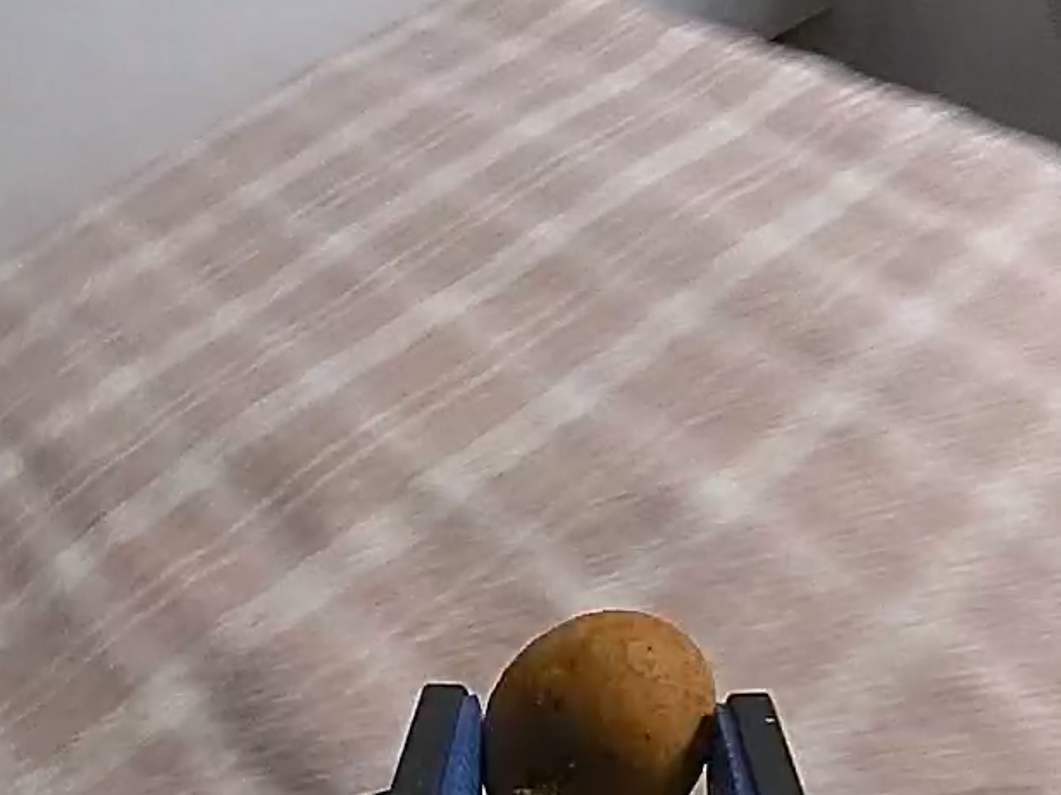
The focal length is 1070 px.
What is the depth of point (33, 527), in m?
0.240
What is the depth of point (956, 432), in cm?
23.4
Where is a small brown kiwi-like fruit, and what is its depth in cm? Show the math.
Location: (603, 730)
Opposite edges: (484, 730), (712, 730)
Size in the image = 712 − 484 = 228 px
Physical size ≈ 2.6 cm
Distance from the camera = focal length × physical size ÷ size in the image = 1070 × 2.6 ÷ 228 = 12.2 cm
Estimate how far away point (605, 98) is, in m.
0.346
